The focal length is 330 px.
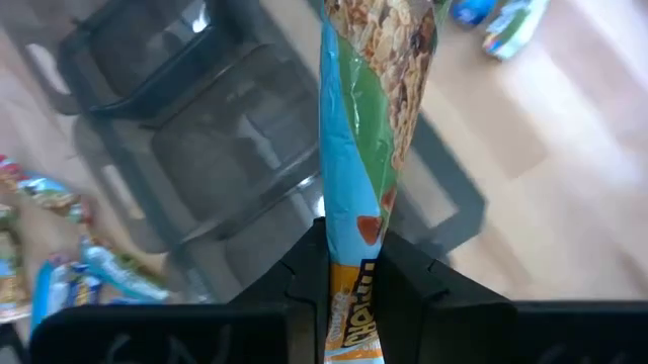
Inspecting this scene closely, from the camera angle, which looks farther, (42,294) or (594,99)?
(42,294)

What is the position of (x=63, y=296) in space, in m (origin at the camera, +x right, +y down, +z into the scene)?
(-0.280, 0.127, 0.354)

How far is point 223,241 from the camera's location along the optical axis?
0.337 meters

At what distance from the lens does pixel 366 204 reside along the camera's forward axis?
80 mm

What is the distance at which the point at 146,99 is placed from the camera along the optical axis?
308 millimetres

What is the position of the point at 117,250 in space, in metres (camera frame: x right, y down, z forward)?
(-0.221, 0.076, 0.355)

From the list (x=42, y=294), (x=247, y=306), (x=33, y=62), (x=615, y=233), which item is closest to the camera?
(x=247, y=306)

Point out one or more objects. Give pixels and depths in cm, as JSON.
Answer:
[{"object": "light blue granola bar", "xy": [370, 121], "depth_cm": 7.5}]

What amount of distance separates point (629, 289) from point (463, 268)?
13.0 centimetres

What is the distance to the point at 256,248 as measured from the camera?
0.331m

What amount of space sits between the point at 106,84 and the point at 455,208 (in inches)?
15.07

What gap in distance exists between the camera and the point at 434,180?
0.300 m

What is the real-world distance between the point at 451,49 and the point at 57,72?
389 millimetres

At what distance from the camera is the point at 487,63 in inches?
11.45

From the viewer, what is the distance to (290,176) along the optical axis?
0.322m

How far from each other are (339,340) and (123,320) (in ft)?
0.246

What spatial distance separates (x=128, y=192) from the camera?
14.06 inches

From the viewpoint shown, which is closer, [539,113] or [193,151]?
[539,113]
